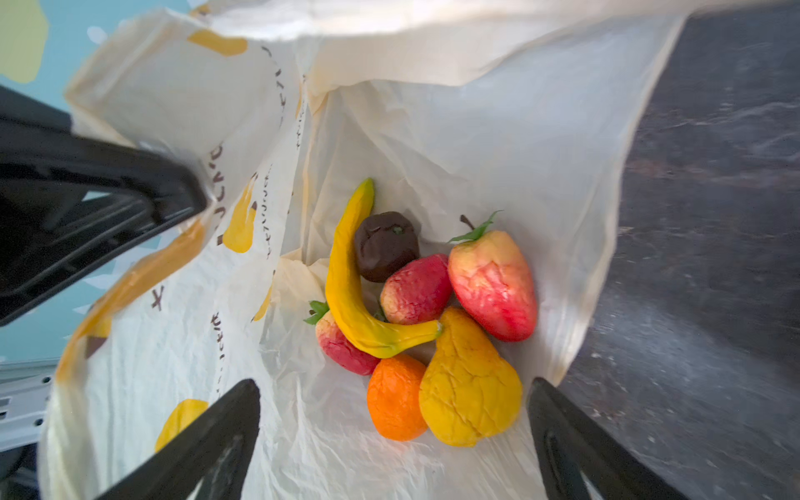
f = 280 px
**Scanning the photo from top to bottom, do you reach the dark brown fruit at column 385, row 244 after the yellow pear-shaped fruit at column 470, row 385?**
No.

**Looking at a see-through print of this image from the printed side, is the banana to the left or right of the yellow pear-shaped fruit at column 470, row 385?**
Left.

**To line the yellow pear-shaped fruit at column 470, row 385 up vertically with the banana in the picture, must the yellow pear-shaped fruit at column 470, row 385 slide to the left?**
Yes.

